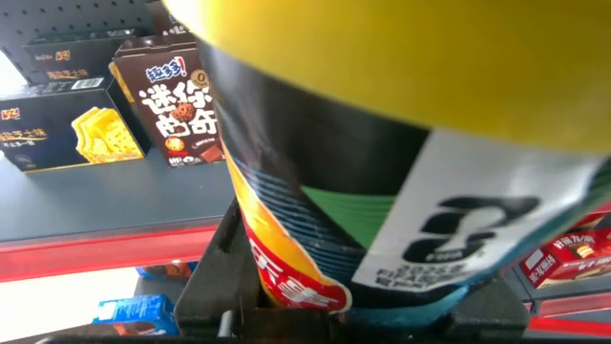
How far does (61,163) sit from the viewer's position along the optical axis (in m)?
0.40

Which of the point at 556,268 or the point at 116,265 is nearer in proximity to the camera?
the point at 116,265

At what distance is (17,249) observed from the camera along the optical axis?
32.5 centimetres

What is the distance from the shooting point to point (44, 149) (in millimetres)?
381

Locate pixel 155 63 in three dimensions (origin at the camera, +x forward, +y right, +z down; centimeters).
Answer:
(29.4, -14.1, -10.9)

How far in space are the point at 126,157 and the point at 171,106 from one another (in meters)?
0.12

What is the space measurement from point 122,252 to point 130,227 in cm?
2.7

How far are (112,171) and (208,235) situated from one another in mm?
170

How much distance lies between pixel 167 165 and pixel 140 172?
0.03m

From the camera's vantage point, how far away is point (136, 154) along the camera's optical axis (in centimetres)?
40.2

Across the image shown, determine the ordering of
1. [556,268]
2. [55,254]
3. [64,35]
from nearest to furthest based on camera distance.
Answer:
[55,254]
[64,35]
[556,268]

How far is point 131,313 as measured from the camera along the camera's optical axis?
57.7cm

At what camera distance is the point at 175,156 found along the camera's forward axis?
0.38 m

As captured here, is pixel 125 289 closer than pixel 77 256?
No

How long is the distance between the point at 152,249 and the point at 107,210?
7.5 cm

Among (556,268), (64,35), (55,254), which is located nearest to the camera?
(55,254)

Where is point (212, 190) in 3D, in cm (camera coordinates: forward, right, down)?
(36.7, -10.8, 1.5)

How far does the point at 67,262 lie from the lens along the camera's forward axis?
33.4cm

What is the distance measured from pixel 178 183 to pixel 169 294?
40.8 centimetres

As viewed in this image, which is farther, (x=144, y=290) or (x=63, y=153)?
(x=144, y=290)

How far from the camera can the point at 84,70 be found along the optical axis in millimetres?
449

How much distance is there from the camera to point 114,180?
1.268 ft

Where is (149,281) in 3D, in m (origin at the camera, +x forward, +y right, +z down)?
(0.692, -0.343, 0.228)
